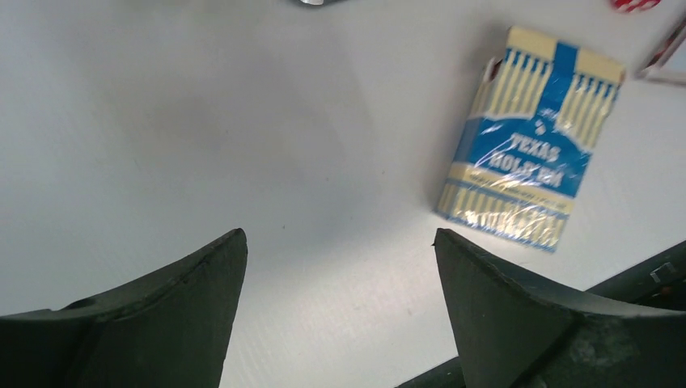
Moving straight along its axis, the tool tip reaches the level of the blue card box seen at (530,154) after 5 cm.
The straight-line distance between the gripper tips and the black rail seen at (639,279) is 20 cm.
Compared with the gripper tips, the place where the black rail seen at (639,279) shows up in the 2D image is lower.
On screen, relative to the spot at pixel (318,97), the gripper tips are lower.
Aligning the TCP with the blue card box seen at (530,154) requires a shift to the right.
